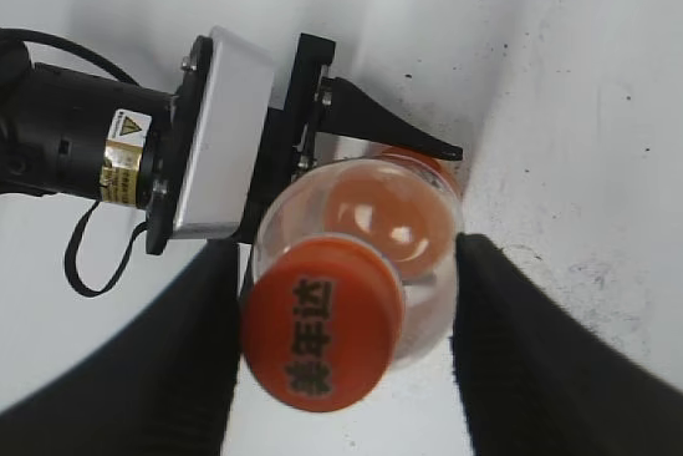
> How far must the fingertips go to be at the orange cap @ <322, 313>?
The orange cap @ <322, 313> sits 9 mm from the gripper's fingertips.
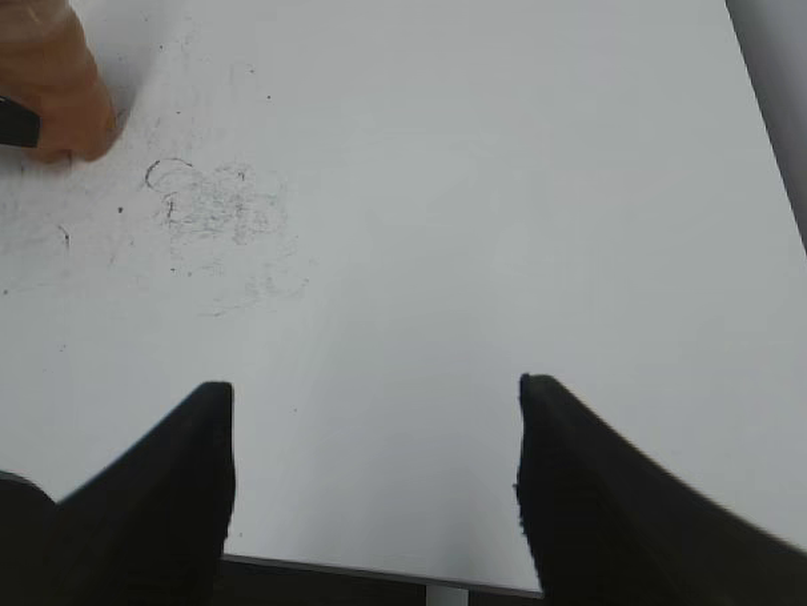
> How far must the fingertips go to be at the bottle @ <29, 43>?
The bottle @ <29, 43> sits 320 mm from the gripper's fingertips.
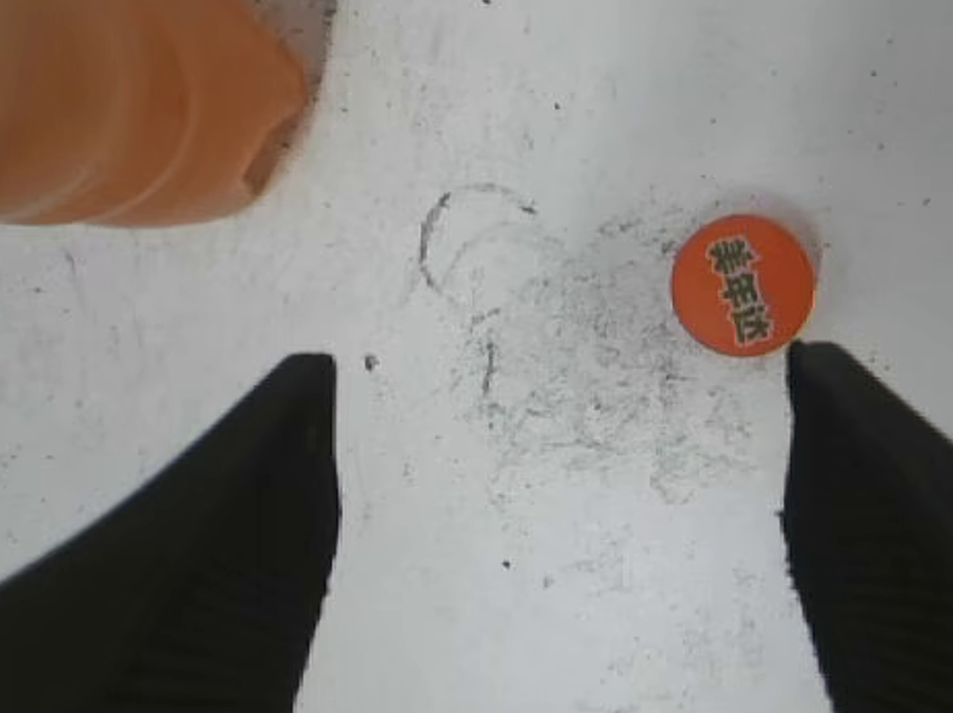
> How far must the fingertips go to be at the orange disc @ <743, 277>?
The orange disc @ <743, 277> sits 92 mm from the gripper's fingertips.
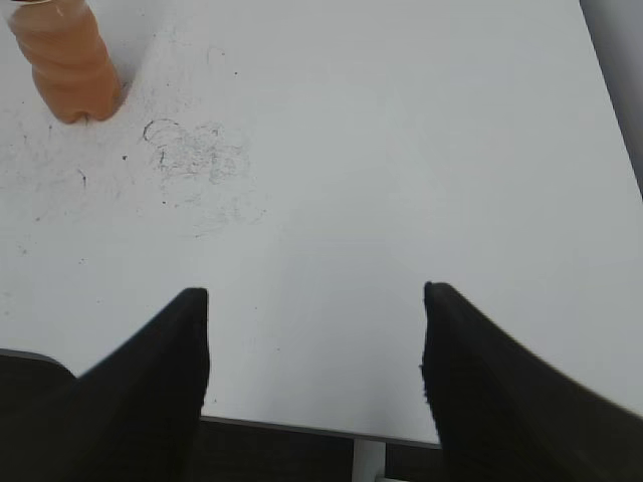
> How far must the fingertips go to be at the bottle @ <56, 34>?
The bottle @ <56, 34> sits 322 mm from the gripper's fingertips.
